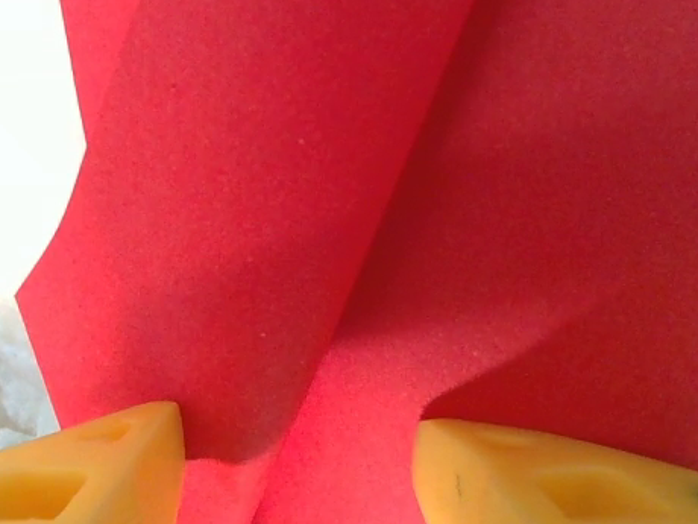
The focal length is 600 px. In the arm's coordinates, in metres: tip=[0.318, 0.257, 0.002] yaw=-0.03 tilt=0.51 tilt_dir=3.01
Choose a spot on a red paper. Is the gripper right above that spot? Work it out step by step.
Red paper: pixel (574, 274)
Going straight down, the gripper lands at: (320, 421)
Offset right in the image ≈ 0.032 m
Offset up in the image ≈ 0.033 m
Image right, in the arm's axes = (cos(yaw), sin(yaw)) = (cos(-0.03), sin(-0.03)) = (1.000, -0.030)
Image up, in the arm's axes = (-sin(yaw), cos(yaw)) = (0.030, 1.000)
Move = offset right × image right + offset up × image up = 0.032 × (1.000, -0.030) + 0.033 × (0.030, 1.000) = (0.033, 0.032) m
Goal = tip + move = (0.318, 0.257) + (0.033, 0.032) = (0.351, 0.289) m
Length of the move = √(0.033² + 0.032²) = 0.046 m
Lined up (within 0.02 m)? 0.046 ≥ 0.02, so no
